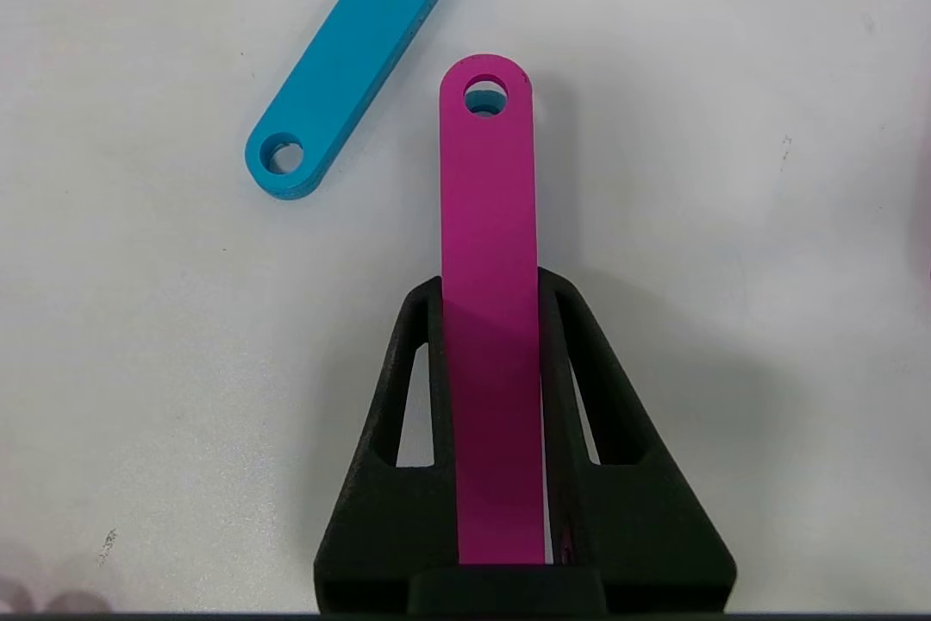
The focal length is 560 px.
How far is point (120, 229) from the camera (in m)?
0.137
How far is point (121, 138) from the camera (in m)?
0.139
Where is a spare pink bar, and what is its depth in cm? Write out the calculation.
Pixel: (486, 189)
Edges: (442, 311), (537, 308)
Apparent size = √((537 − 442)² + (311 − 308)²) = 95 px
Real size ≈ 2.0 cm
Depth = focal length × real size ÷ apparent size = 560 × 2.0 ÷ 95 = 11.8 cm
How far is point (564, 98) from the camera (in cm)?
13.3
